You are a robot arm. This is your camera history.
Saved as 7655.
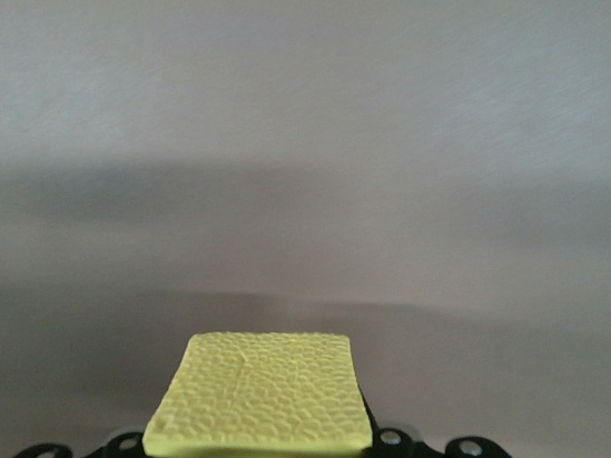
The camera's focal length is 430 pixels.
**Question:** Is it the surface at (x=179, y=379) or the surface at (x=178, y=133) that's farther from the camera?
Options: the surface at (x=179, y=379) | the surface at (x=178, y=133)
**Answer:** the surface at (x=178, y=133)

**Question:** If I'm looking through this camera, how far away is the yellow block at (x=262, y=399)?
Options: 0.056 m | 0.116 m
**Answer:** 0.116 m

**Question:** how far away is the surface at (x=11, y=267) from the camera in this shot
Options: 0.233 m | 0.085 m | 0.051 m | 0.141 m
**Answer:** 0.233 m

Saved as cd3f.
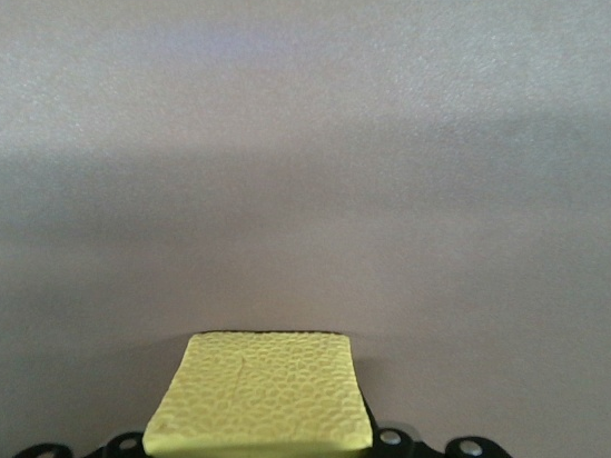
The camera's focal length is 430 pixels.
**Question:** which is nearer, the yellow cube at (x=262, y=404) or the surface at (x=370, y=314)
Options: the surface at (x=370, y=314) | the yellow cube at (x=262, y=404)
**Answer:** the yellow cube at (x=262, y=404)

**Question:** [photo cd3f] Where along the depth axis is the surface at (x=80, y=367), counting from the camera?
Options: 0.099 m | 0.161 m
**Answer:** 0.161 m

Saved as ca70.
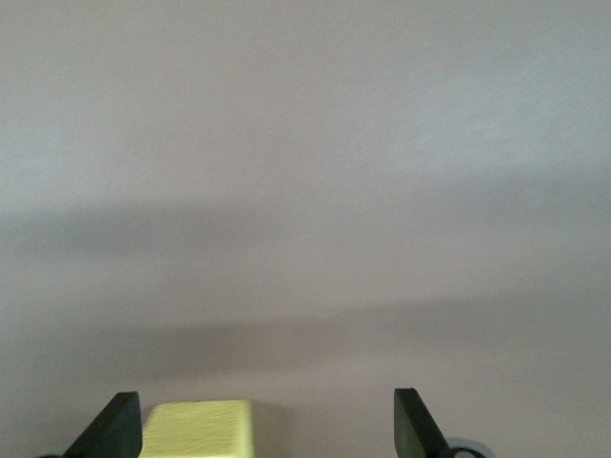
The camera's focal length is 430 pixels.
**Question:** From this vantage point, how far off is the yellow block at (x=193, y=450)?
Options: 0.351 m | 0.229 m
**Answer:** 0.229 m

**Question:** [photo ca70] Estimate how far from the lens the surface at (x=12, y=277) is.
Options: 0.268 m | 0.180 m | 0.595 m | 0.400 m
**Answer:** 0.268 m

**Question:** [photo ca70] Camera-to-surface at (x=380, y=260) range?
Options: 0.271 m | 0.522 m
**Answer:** 0.271 m

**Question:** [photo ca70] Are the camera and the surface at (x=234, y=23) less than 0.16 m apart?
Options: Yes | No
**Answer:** No

